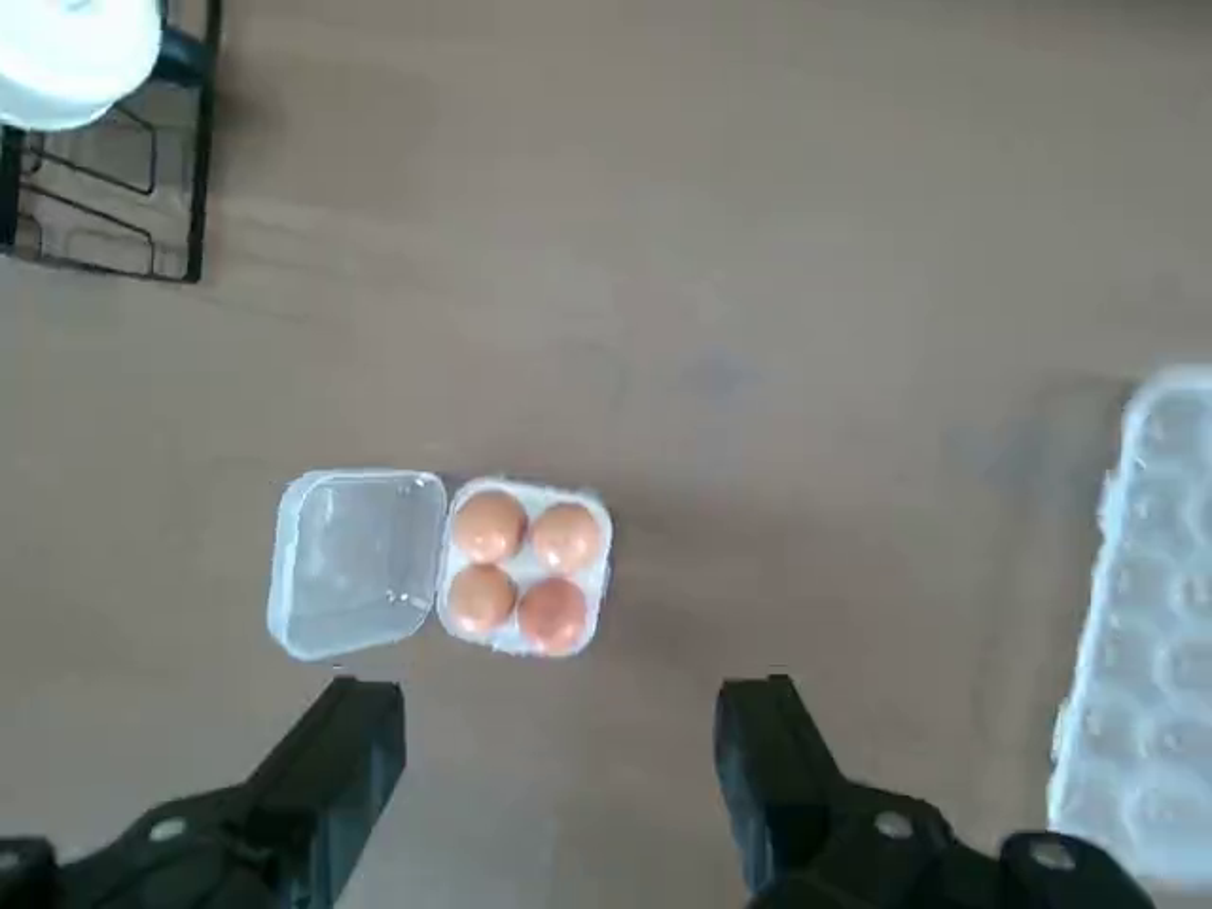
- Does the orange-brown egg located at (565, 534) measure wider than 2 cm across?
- yes
